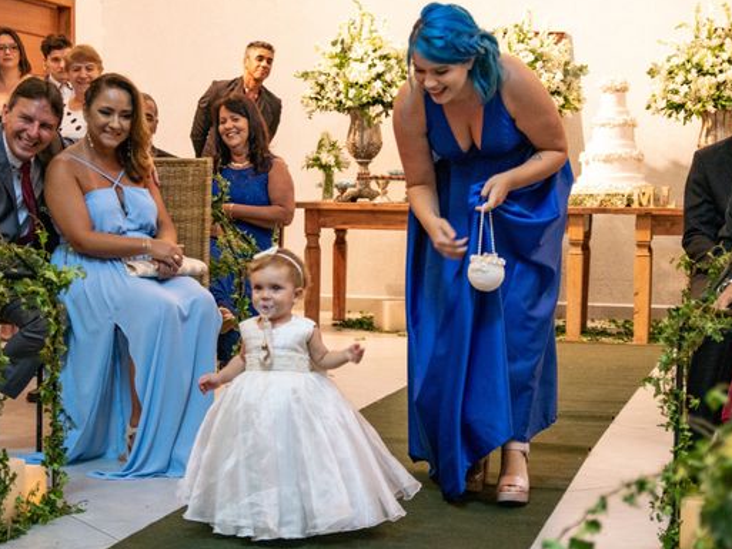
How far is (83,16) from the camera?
1079 cm

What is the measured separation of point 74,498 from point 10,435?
1107 mm

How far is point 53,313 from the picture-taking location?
13.0 ft

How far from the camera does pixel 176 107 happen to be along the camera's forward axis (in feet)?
35.7

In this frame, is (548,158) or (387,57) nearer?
(548,158)

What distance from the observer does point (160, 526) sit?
12.7 ft

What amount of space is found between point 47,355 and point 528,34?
551 centimetres

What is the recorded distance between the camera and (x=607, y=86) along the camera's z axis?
9.12m

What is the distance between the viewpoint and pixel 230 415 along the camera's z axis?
3.72 meters

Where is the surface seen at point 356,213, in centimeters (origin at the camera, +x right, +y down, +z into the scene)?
(-6, -38, 875)

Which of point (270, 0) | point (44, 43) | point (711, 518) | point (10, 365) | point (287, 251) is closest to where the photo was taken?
point (711, 518)

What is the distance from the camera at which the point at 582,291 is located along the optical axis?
916 centimetres

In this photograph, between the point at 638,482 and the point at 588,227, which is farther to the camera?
the point at 588,227

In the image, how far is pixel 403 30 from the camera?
10.3 meters

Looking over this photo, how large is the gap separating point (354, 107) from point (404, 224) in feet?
2.73

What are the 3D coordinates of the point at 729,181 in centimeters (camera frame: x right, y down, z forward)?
(149, -38, 577)

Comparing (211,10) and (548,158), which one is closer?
(548,158)

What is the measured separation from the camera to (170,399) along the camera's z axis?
4687 mm

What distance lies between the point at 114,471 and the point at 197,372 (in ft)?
1.44

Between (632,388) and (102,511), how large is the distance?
3420mm

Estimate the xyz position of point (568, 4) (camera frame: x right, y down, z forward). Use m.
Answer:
(1.43, -1.90, 9.94)

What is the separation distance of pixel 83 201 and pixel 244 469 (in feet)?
4.93

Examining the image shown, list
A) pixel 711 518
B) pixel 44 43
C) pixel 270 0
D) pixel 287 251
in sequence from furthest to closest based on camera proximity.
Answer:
1. pixel 270 0
2. pixel 44 43
3. pixel 287 251
4. pixel 711 518
